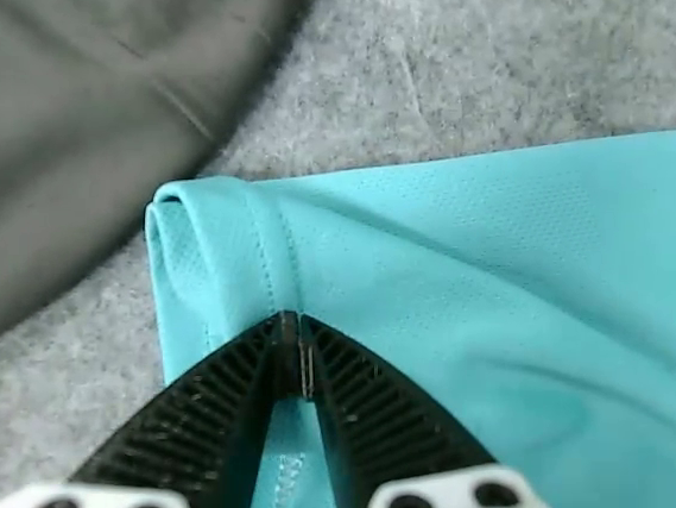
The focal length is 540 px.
Operator: Determine the distance from the surface at (555,0) to the olive shirt at pixel (74,93). (in metres) Just the number.
Robot: 0.131
Operator: In this image, which is closer: the surface at (359,383) or the surface at (555,0)?
Robot: surface at (359,383)
Operator: camera to the olive shirt at pixel (74,93) distance pls
(in metres) Just the number.
Robot: 0.140
